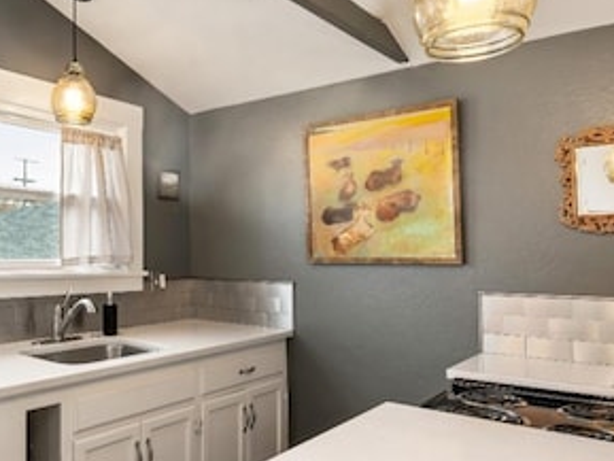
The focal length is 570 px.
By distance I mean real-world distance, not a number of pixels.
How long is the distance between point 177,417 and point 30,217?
112cm

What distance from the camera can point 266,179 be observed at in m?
3.16

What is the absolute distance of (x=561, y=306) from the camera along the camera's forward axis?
2513 mm

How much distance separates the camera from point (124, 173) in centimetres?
283

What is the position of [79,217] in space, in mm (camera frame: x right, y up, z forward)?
(-1101, 64, 2588)

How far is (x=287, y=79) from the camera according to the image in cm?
302

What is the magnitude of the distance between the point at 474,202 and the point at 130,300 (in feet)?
5.64

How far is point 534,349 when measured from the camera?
254cm

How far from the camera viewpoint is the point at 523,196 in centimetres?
260

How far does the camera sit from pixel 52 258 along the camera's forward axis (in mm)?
2487

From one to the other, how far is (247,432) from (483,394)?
1.08 meters

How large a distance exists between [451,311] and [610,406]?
2.58 feet

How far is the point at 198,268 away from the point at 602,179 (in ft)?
6.52

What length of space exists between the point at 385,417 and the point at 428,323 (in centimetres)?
137

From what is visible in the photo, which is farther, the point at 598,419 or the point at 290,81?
the point at 290,81

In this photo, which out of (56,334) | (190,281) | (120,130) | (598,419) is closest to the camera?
(598,419)

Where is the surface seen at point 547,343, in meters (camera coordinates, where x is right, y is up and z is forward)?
(0.92, -0.46, 2.52)

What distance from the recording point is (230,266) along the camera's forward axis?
325 centimetres

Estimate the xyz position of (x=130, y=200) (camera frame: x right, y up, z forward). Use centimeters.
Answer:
(-93, 16, 286)

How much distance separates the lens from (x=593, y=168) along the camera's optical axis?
8.15ft

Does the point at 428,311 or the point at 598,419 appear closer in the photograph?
the point at 598,419

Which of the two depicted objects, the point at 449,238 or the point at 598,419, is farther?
the point at 449,238

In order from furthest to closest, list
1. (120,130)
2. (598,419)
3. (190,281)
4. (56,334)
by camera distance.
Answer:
(190,281), (120,130), (56,334), (598,419)
